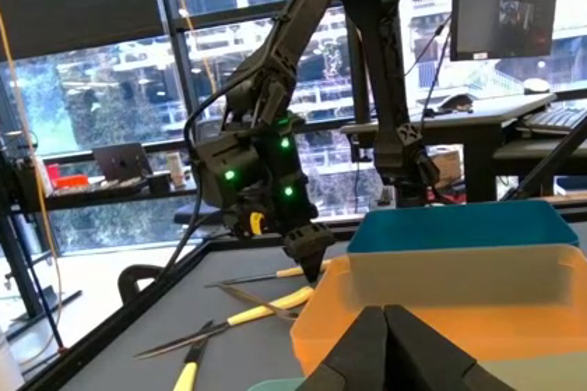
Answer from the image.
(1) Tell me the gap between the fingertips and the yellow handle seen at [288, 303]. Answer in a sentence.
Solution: The yellow handle seen at [288, 303] sits 44.7 cm from the gripper's fingertips.
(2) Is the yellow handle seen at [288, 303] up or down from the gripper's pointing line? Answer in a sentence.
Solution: In gripper coordinates, the vertical direction toward the yellow handle seen at [288, 303] is down.
